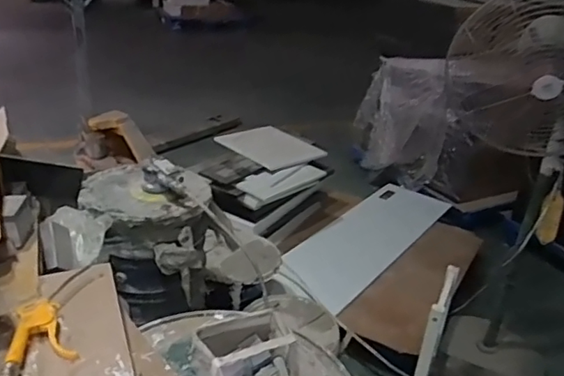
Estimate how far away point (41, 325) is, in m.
0.766
